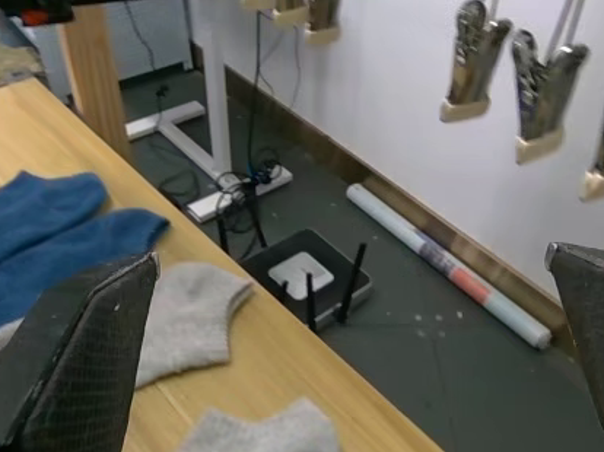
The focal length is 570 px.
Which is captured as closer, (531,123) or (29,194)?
(531,123)

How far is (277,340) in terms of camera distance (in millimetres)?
411

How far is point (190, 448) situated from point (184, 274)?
0.139 m

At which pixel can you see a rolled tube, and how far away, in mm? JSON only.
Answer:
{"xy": [451, 267], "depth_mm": 1309}

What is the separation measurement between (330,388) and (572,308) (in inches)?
11.74

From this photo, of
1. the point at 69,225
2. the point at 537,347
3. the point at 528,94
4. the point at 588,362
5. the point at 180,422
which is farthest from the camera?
the point at 537,347

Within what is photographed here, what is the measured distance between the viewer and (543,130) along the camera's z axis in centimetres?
25.7

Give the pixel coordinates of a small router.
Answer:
(308, 277)

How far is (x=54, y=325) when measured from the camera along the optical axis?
0.243ft

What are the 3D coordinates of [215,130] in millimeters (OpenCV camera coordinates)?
(-224, -243, 1457)

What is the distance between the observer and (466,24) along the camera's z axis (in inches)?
9.98

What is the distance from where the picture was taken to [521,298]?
1214mm

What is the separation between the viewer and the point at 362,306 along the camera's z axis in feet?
4.243

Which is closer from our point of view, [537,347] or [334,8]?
[334,8]

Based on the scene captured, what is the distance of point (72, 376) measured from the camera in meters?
0.071

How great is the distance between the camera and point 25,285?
0.426m

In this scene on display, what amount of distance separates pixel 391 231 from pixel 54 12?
1.180 metres

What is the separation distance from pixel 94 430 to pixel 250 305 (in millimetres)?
359

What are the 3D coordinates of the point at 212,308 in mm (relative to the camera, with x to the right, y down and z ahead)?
(-66, 60, 418)
